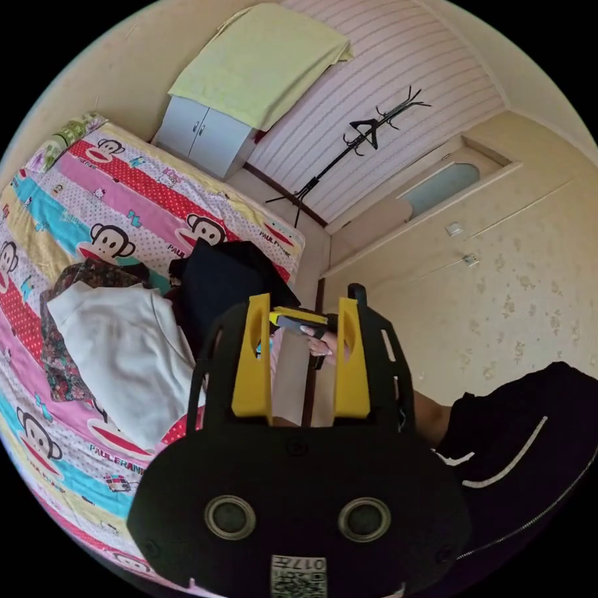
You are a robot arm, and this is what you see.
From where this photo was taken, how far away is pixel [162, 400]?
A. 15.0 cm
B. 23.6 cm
B
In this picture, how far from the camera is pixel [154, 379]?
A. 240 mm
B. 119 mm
A
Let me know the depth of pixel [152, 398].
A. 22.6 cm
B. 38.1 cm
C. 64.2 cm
A
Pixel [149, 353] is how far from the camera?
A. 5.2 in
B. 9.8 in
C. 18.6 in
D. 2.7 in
B
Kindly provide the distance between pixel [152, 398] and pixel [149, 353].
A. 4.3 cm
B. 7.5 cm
B
